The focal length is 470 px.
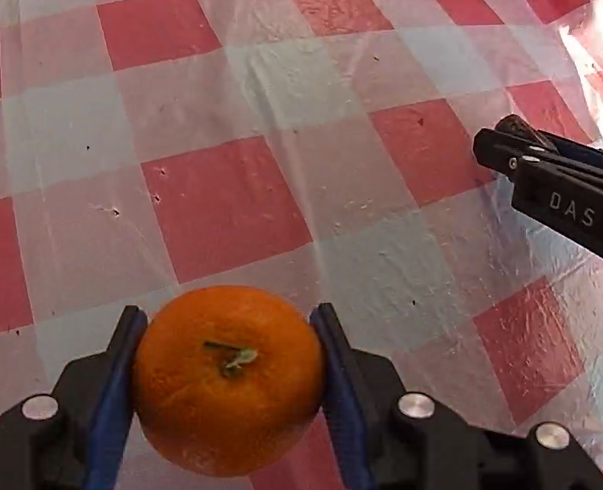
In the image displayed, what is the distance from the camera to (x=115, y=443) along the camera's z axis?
0.081m

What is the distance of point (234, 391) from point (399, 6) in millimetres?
276

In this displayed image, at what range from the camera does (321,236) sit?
194mm

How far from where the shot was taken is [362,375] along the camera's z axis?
0.093m

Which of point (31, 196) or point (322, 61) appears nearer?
point (31, 196)

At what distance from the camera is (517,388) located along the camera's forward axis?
0.191 metres

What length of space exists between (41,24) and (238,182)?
143mm

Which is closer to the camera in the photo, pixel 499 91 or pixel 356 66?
pixel 356 66

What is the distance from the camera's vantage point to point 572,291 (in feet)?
0.725

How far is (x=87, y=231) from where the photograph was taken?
6.66 inches

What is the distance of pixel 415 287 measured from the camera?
197 millimetres

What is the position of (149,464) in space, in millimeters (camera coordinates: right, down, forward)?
(-49, 77, 144)

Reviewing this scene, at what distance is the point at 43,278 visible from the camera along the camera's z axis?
15.7cm

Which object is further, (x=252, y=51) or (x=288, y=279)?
(x=252, y=51)

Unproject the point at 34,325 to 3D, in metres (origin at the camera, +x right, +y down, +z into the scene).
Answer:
(-0.096, 0.031, 0.150)

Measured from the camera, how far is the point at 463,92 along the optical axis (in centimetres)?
25.7

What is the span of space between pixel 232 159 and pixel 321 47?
0.302 ft

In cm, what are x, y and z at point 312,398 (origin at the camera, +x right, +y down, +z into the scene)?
(0.3, 3.2, 9.6)

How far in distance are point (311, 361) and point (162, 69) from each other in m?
0.170

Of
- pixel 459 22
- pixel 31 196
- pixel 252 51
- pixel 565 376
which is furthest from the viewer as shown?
pixel 459 22

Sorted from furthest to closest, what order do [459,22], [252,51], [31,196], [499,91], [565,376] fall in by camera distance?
[459,22], [499,91], [252,51], [565,376], [31,196]

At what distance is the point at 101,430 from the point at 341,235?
0.139 m

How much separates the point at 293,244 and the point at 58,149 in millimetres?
108
